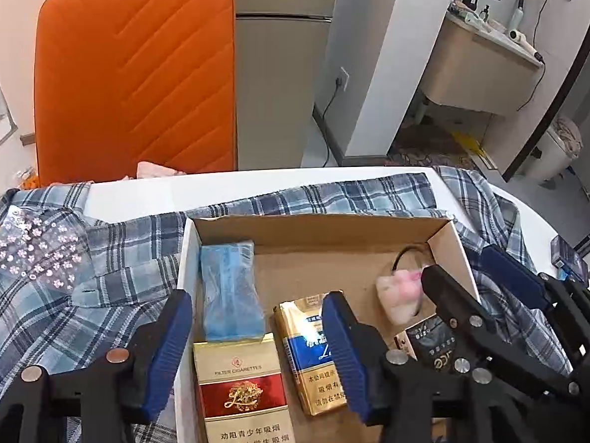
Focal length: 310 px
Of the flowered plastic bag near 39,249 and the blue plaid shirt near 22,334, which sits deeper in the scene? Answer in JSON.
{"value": "flowered plastic bag"}

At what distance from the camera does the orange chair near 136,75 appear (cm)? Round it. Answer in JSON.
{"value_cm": 40}

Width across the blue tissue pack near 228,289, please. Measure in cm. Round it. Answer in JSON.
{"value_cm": 4}

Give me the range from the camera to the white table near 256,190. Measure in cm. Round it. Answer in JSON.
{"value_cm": 31}

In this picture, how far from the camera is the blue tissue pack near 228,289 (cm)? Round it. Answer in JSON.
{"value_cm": 20}

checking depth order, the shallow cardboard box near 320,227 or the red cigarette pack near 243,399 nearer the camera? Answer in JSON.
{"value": "red cigarette pack"}

